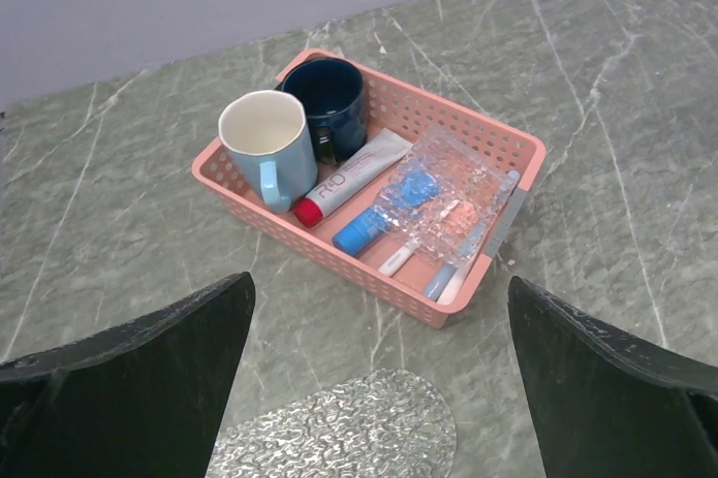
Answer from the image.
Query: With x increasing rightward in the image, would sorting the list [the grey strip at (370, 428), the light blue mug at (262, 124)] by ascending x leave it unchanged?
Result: no
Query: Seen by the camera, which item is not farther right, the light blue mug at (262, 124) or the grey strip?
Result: the light blue mug
